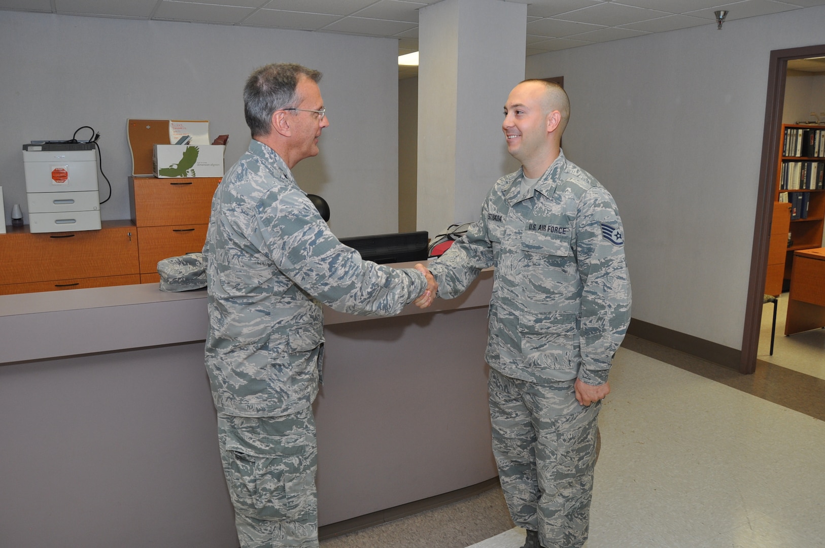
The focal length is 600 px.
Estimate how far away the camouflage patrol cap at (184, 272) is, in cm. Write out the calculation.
Edges: (157, 271), (206, 271)
Physical size ≈ 16.4 cm
Size in pixels = 206 - 157 = 49 px
Depth = focal length × physical size / size in pixels = 600 × 16.4 / 49 = 200.8 cm
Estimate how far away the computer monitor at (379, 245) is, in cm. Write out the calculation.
Edges: (340, 241), (428, 233)
Physical size ≈ 37.8 cm
Size in pixels = √((428 - 340)² + (241 - 233)²) = 88 px
Depth = focal length × physical size / size in pixels = 600 × 37.8 / 88 = 257.7 cm
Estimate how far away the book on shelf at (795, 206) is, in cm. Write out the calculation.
Edges: (795, 192), (795, 219)
Physical size ≈ 30.6 cm
Size in pixels = 219 - 192 = 27 px
Depth = focal length × physical size / size in pixels = 600 × 30.6 / 27 = 680.0 cm
